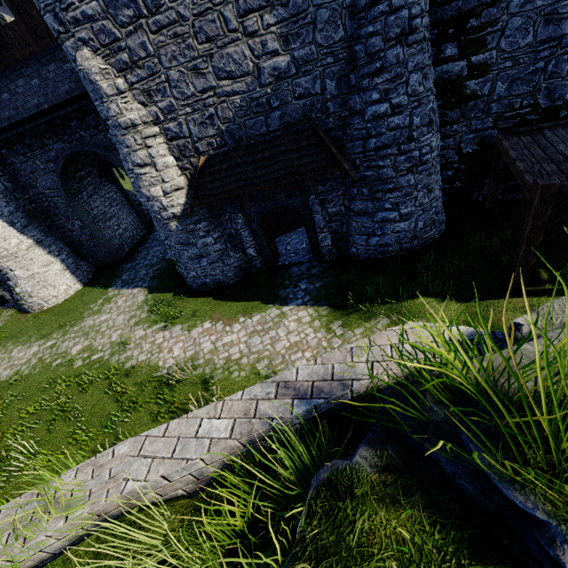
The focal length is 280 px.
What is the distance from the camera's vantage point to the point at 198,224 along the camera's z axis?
38.8 feet

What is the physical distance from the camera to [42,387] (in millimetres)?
11609

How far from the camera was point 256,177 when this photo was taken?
9859mm

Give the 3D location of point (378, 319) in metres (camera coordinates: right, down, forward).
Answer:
(3.01, 1.14, 9.03)

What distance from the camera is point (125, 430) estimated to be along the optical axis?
839 centimetres

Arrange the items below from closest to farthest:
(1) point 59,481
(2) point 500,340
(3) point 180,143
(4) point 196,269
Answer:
1. (2) point 500,340
2. (1) point 59,481
3. (3) point 180,143
4. (4) point 196,269

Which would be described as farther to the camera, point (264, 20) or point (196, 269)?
point (196, 269)

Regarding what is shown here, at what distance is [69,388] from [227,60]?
507 inches

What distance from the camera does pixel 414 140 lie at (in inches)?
335

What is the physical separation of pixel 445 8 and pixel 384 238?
6.82 m

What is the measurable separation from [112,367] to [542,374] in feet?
41.3

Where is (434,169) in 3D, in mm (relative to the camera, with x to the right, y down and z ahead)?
(4962, -3791, 9367)

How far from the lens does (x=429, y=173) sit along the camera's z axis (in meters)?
9.28

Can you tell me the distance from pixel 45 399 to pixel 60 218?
1145cm

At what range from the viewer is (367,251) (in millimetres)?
10914

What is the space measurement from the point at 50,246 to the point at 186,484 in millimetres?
19360

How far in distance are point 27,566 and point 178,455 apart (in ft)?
5.50

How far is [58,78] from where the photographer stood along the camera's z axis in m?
11.8

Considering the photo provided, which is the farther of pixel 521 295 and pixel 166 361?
pixel 166 361

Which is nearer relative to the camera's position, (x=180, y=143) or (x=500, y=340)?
(x=500, y=340)

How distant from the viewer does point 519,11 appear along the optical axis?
26.2ft

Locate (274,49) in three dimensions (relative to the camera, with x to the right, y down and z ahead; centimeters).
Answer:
(-26, -666, 805)

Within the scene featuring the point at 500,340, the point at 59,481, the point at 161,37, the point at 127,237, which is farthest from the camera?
the point at 127,237
